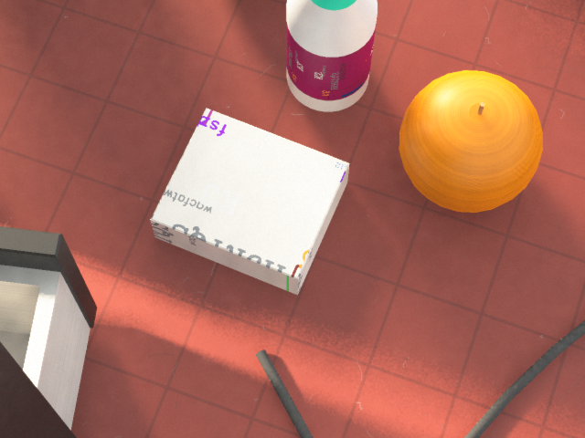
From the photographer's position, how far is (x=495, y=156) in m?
0.664

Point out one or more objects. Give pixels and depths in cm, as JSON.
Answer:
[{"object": "box", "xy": [250, 201], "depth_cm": 69.4}]

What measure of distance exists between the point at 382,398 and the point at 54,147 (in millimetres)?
241

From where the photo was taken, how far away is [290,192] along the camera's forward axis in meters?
0.696

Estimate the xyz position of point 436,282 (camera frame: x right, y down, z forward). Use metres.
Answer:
(0.081, 0.036, 0.709)

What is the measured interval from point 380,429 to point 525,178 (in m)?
0.157

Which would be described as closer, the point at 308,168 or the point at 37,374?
the point at 37,374

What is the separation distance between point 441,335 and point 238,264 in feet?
0.391

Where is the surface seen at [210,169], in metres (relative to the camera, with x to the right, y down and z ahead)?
(-0.046, -0.028, 0.701)

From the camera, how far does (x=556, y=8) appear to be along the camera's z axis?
30.43 inches

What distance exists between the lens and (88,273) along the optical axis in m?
0.710

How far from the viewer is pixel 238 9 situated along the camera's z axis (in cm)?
77.2

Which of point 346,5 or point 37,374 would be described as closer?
point 37,374

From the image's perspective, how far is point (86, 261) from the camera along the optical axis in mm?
713

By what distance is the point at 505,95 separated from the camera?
674 mm

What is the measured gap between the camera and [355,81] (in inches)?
28.37

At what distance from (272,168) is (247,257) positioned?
55mm

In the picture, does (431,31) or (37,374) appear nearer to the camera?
(37,374)
